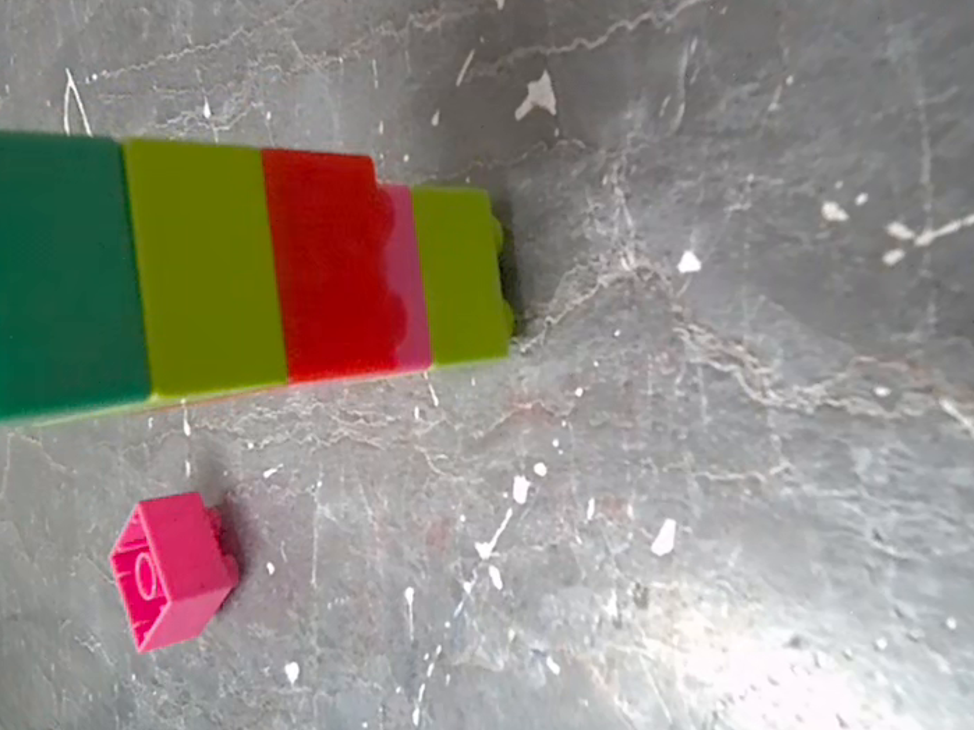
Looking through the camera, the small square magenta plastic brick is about 26.8 centimeters away.
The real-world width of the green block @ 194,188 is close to 1.9 centimeters.
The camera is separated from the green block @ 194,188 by 12.8 centimeters.
